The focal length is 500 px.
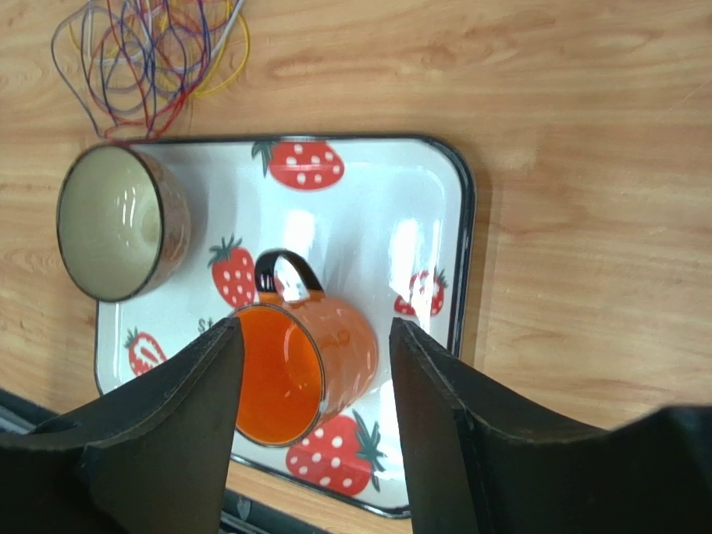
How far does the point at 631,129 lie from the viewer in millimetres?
298

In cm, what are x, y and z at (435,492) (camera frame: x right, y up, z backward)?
(1.4, -3.9, -8.9)

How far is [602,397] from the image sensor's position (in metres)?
0.31

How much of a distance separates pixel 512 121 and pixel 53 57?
48.5 centimetres

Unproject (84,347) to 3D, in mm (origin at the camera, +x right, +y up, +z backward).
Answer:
(-290, -86, -515)

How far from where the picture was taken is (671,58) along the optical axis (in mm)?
288

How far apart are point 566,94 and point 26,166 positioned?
0.56 meters

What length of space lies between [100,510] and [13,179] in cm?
63.9

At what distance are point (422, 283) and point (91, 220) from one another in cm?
29.8

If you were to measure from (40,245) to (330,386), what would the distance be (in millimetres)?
432

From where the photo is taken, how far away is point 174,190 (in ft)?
1.26

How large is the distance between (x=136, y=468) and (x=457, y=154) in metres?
0.29

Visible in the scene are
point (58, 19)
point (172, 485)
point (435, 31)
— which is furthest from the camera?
point (58, 19)

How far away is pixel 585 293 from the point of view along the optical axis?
31.2cm

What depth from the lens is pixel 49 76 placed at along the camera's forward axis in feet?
1.71

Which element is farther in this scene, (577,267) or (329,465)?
(329,465)

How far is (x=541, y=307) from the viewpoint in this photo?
1.059ft

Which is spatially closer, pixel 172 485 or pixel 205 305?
pixel 172 485

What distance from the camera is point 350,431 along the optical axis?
14.95 inches

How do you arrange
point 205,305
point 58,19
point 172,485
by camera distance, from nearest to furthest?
1. point 172,485
2. point 205,305
3. point 58,19

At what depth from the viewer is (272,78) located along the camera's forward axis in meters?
0.40

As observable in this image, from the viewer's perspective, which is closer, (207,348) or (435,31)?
(207,348)

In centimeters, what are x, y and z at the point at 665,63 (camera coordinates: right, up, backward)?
(17.0, 11.2, -28.9)
